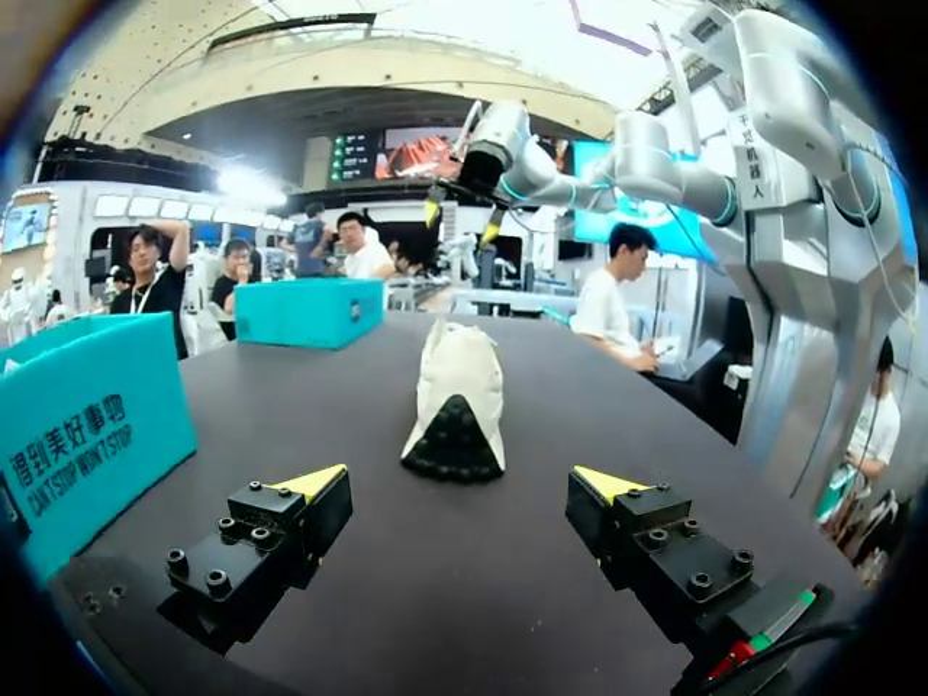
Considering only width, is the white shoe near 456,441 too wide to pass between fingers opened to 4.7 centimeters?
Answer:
Yes.
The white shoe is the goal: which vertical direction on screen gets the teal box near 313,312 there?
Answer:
Down.
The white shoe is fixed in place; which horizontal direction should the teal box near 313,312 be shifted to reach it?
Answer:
Right.
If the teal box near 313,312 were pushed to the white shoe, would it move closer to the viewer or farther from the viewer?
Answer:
Closer.
